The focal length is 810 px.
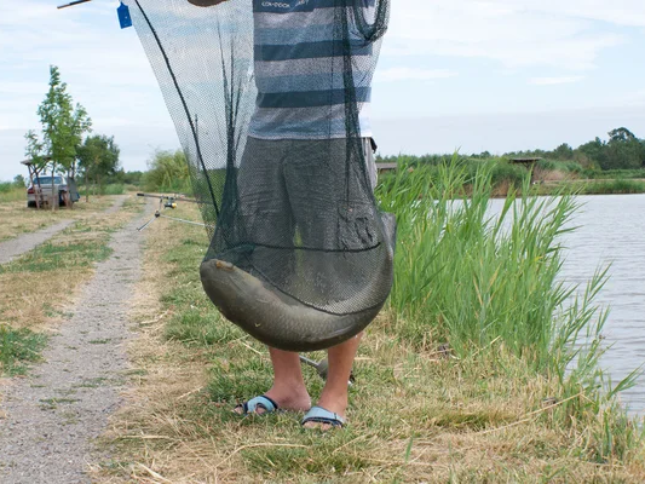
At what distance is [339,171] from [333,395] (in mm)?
857

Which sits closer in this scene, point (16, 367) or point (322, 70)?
point (322, 70)

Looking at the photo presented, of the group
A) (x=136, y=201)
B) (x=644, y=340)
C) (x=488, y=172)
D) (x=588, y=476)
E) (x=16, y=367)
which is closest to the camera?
(x=588, y=476)

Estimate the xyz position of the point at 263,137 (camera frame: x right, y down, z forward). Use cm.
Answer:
(-21, -37, 284)

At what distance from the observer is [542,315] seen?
17.1 ft

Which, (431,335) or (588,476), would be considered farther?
(431,335)

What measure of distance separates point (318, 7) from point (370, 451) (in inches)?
58.4

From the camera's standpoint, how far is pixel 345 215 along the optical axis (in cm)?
281

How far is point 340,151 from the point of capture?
2.78 m

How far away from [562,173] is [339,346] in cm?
395

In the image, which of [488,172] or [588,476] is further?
[488,172]

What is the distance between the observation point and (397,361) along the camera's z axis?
433cm

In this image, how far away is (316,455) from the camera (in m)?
2.67

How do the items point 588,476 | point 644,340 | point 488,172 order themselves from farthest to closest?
1. point 644,340
2. point 488,172
3. point 588,476

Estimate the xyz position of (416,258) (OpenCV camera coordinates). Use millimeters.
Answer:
(638, 110, 5499)

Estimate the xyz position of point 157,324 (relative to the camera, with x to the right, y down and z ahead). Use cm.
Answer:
(-112, 56, 553)

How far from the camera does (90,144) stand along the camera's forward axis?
1730 inches

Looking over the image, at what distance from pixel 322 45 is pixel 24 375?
2.48m

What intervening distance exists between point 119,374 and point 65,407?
2.03 feet

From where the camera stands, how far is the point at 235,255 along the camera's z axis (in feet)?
9.32

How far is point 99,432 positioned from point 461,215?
3623mm

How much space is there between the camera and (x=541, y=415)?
3.35 meters

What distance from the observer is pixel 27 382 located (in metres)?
4.02
